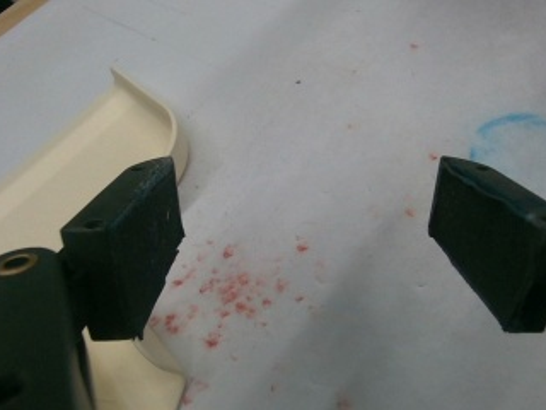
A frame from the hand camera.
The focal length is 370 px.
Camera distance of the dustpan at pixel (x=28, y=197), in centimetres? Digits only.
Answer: 21.1
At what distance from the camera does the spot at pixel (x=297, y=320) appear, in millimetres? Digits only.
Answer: 139
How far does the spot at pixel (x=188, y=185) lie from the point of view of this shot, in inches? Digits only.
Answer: 7.3
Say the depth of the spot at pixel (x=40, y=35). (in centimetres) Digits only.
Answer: 30.7
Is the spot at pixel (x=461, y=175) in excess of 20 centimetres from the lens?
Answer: no
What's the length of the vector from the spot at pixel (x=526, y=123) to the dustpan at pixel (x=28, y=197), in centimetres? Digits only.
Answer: 25.3
